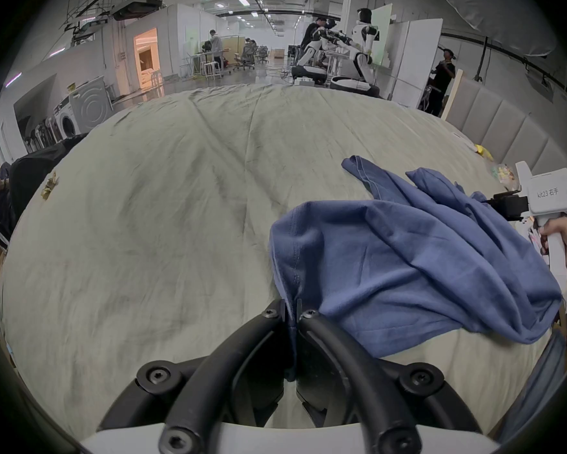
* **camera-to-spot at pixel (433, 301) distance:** 12.7 cm
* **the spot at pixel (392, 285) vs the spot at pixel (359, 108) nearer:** the spot at pixel (392, 285)
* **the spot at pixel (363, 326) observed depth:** 12.5 cm
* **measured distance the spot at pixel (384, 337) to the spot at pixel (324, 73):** 406.5 cm
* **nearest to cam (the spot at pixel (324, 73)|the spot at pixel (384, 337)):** the spot at pixel (384, 337)
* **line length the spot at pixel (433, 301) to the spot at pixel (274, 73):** 537.0 cm
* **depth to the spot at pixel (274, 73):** 365.4 cm
